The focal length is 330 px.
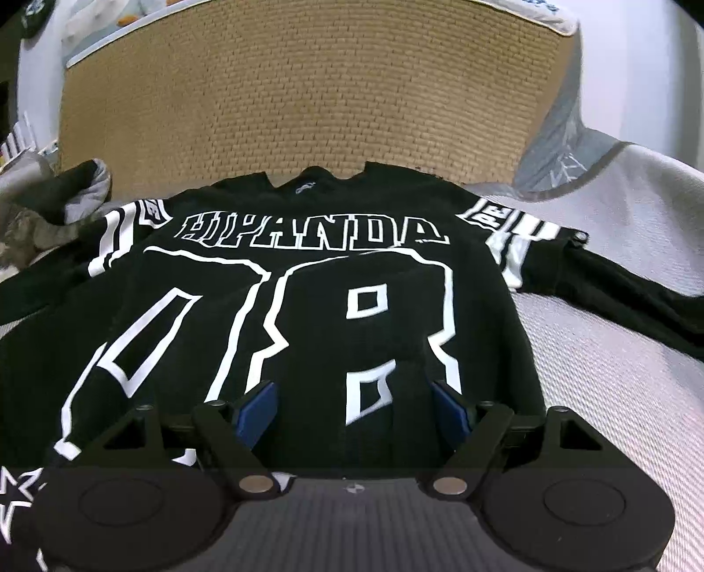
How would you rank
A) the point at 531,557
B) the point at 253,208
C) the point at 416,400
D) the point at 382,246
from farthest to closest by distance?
the point at 253,208 > the point at 382,246 > the point at 416,400 > the point at 531,557

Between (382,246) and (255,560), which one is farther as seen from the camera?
(382,246)

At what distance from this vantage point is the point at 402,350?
7.25 inches

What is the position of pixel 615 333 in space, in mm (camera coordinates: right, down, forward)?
(201, 15, 190)

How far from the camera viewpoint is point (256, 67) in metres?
0.418

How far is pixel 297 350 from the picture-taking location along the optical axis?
0.193m

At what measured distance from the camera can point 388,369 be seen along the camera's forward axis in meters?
0.173

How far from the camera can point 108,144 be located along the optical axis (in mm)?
487

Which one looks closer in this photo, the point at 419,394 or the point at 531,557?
the point at 531,557

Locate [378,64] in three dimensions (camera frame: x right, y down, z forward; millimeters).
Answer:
(41, -395, 408)

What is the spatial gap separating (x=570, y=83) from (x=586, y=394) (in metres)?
0.556

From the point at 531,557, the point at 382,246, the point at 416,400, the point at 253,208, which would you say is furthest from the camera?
the point at 253,208

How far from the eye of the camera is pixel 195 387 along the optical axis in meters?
0.166

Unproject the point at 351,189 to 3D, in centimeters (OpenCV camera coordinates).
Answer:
(-0.2, -16.2, 40.9)

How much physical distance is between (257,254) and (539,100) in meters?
0.513

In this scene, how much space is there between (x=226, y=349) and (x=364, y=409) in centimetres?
9.8

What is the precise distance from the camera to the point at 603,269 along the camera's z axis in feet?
0.731

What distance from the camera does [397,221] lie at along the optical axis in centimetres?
34.2

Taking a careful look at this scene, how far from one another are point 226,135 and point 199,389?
0.481 metres

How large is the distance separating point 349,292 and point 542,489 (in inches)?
7.89

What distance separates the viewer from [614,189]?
1.075ft

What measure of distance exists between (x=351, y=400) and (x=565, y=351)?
146mm

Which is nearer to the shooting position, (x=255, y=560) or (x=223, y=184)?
(x=255, y=560)
